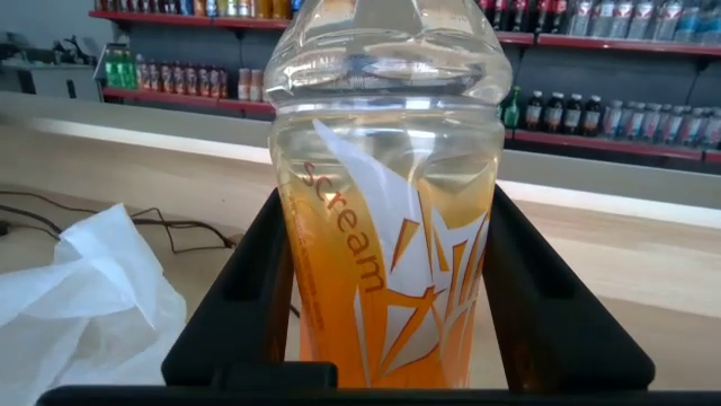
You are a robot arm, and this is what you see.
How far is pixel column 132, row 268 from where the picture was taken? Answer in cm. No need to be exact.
About 27 centimetres
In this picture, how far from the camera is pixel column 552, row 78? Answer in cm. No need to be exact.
About 176 centimetres
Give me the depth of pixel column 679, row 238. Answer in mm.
About 387 millimetres
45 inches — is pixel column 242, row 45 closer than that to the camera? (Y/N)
N
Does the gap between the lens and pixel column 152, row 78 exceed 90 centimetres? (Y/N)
Y
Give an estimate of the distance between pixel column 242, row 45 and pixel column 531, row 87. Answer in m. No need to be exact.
About 1.51 metres
